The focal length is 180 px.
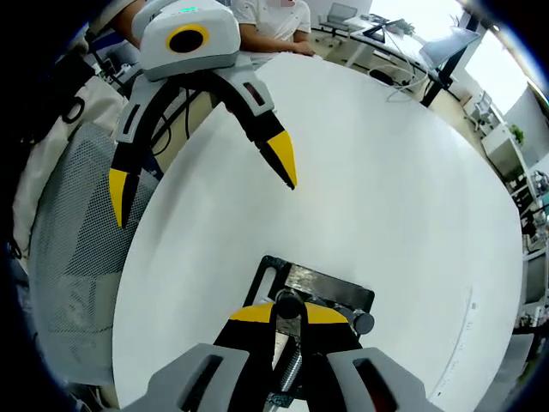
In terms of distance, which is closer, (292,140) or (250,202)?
(250,202)

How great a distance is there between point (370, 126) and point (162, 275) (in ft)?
1.307

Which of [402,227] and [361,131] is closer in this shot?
[402,227]

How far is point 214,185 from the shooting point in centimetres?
22.1

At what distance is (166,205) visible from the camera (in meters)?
0.210

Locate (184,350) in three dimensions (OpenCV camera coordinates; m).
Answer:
(-0.123, 0.164, 0.155)

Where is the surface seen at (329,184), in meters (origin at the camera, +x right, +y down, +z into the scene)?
(0.060, -0.043, 0.229)

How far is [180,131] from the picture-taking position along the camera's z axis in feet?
3.751

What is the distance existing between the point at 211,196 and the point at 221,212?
0.027m

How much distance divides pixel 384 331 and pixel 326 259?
130mm

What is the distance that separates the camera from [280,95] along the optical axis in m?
0.283

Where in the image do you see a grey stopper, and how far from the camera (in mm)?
(288, 305), 120 mm

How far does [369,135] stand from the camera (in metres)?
0.264

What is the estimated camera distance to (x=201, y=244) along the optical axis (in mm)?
198

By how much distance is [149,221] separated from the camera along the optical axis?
0.663ft

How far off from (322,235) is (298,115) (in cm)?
20.1

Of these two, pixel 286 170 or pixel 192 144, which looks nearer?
pixel 286 170

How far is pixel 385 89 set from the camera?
32.9cm

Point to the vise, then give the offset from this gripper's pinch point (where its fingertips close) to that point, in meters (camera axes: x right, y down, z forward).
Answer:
(331, 287), offset (0.038, 0.000, 0.024)
